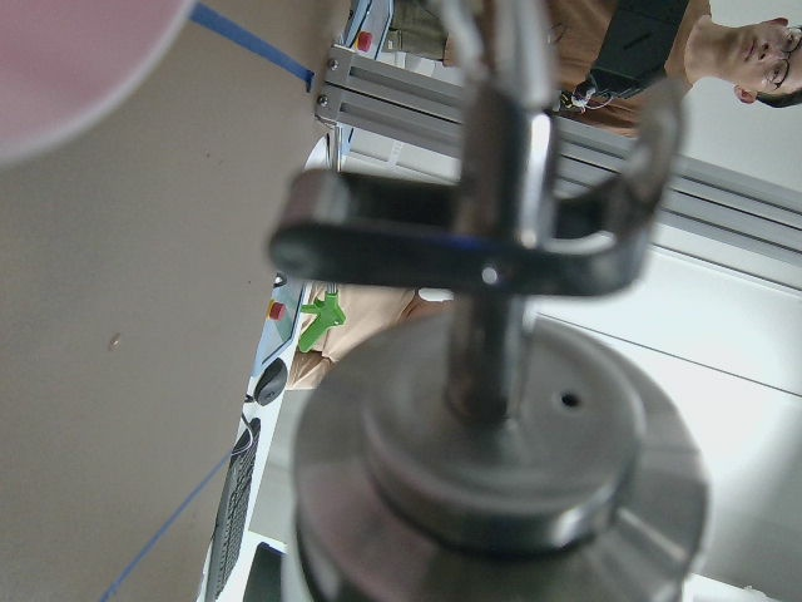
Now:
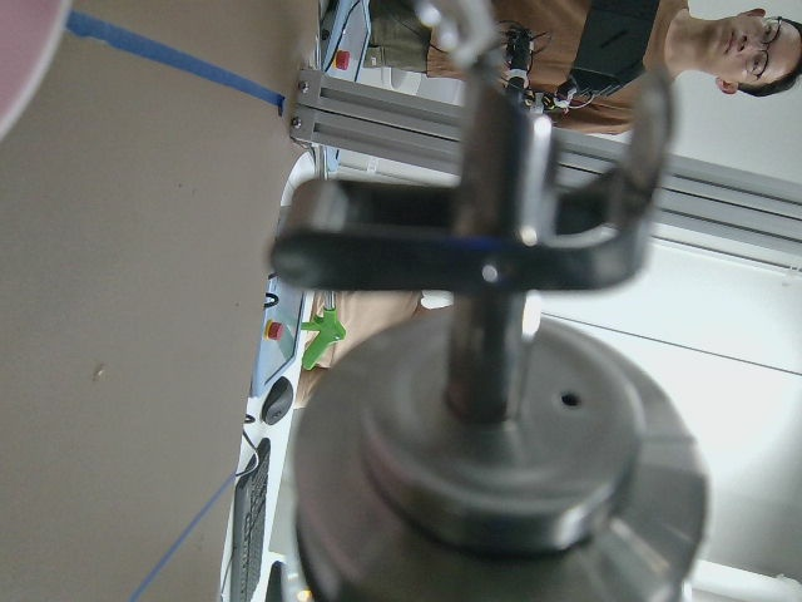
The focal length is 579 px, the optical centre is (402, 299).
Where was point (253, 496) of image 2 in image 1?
[240, 475]
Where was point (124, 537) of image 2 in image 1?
[123, 512]
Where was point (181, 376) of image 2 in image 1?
[190, 352]
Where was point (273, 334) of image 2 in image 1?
[275, 314]
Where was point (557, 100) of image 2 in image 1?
[574, 99]
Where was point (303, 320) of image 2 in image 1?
[303, 302]
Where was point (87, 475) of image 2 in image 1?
[93, 448]
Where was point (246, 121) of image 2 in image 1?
[275, 94]
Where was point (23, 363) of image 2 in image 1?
[42, 328]
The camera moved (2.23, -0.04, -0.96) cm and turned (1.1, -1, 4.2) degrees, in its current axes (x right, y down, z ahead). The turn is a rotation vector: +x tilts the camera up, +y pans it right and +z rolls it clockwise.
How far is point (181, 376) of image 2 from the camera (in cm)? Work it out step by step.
Same point in image 1: (190, 352)
Lens distortion: small
Corrected for the turn = (190, 352) rotated by (-1.1, 1, -4.2) degrees = (206, 378)
Parallax in x = 206 - 181 = 25 px
Pixels from centre = 206 - 402 = -196 px
Depth = (focal length × move right - pixels from centre × move ahead) / parallax = (579 × 2.23 - (-196) × (-0.96)) / 25 = (1291.17 - 188.16) / 25 = 1103.01 / 25 = 44.1 cm
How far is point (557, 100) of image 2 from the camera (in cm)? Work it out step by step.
Same point in image 1: (574, 99)
Lens distortion: small
Corrected for the turn = (574, 99) rotated by (-1.1, 1, -4.2) degrees = (569, 98)
Parallax in x = 569 - 557 = 12 px
Pixels from centre = 569 - 402 = 167 px
Depth = (focal length × move right - pixels from centre × move ahead) / parallax = (579 × 2.23 - 167 × (-0.96)) / 12 = (1291.17 - (-160.32)) / 12 = 1451.49 / 12 = 121.0 cm
